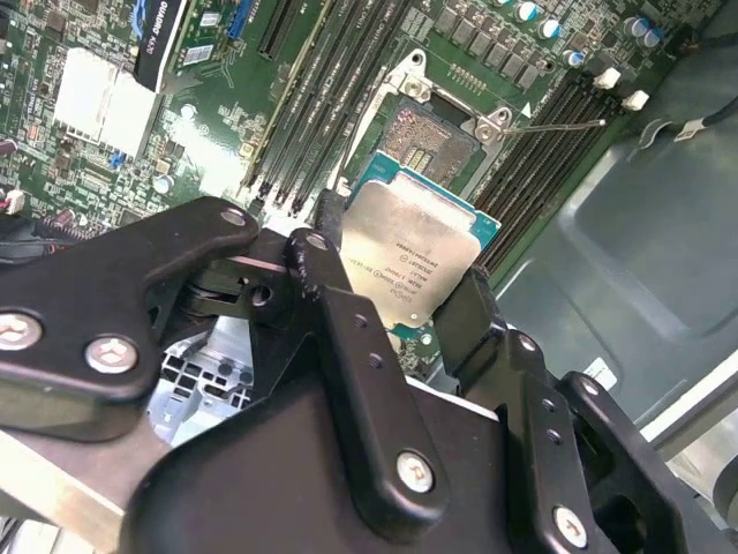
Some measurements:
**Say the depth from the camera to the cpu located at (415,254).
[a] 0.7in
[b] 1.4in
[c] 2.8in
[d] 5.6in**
[d]

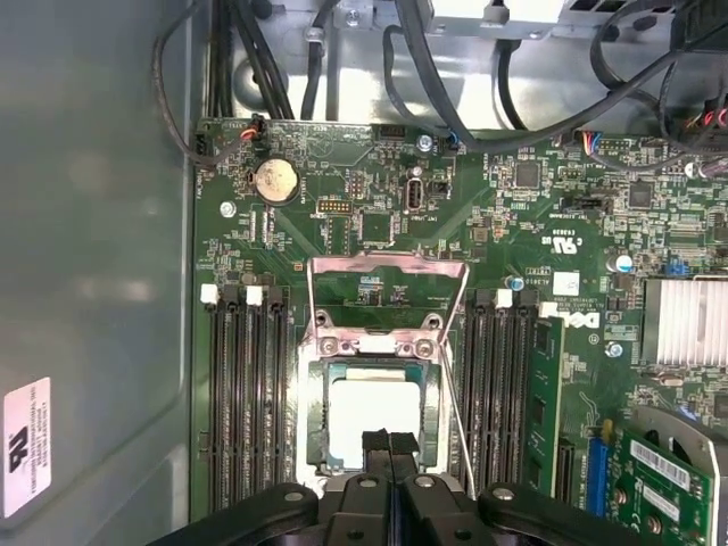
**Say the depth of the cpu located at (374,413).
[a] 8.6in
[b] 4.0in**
[a]

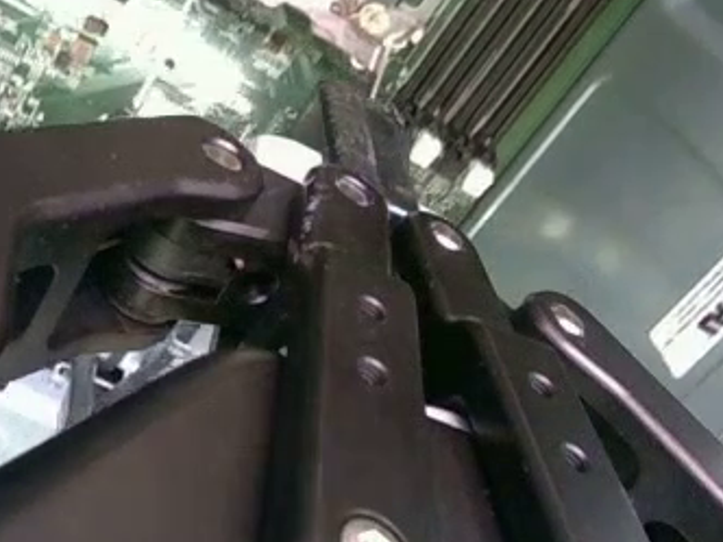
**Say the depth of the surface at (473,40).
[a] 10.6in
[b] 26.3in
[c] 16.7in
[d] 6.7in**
[a]

